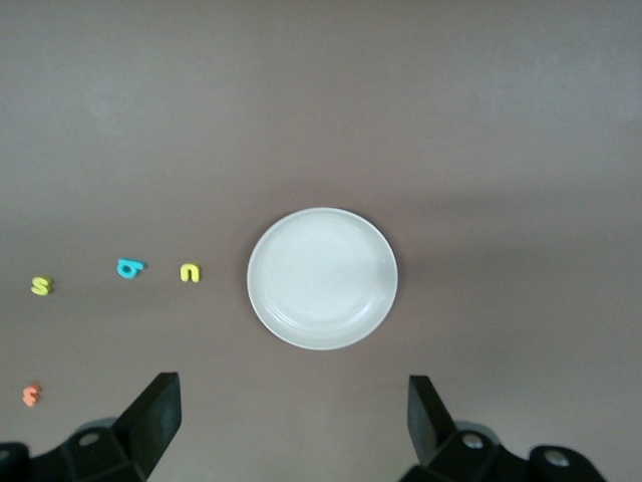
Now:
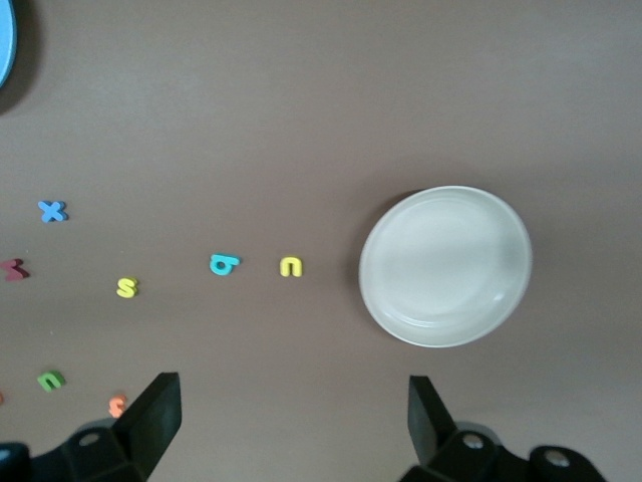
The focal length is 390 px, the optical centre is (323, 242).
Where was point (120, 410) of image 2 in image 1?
[35, 399]
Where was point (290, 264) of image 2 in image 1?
[189, 270]
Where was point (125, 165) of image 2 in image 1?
[40, 177]
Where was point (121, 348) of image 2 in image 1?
[36, 341]
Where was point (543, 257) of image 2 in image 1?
[414, 272]
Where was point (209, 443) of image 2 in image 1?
hidden
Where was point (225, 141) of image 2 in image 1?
[129, 160]
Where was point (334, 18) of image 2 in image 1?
[224, 60]
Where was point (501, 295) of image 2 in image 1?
[376, 304]
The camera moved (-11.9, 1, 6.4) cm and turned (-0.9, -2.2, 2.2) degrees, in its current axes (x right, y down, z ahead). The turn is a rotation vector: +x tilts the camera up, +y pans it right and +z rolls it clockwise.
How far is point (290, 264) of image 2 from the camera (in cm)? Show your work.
In image 1: (189, 270)
Lens distortion: small
Without the rotation = (189, 270) rotated by (0.9, 2.2, -2.2) degrees = (207, 268)
Shift in x = 207 − 290 = -83 px
Pixels from centre = 207 − 323 = -116 px
Depth = (focal length × move right − pixels from centre × move ahead) ÷ shift = (390 × (-11.9) − (-116) × 6.4) ÷ (-83) = (-4641 − (-742.4)) ÷ (-83) = -3898.6 ÷ (-83) = 47.0 cm
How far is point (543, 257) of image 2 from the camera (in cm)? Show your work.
In image 1: (414, 272)
Lens distortion: small
Without the rotation = (414, 272) rotated by (0.9, 2.2, -2.2) degrees = (431, 262)
Shift in x = 431 − 543 = -112 px
Pixels from centre = 431 − 323 = 108 px
Depth = (focal length × move right − pixels from centre × move ahead) ÷ shift = (390 × (-11.9) − 108 × 6.4) ÷ (-112) = (-4641 − 691.2) ÷ (-112) = -5332.2 ÷ (-112) = 47.6 cm
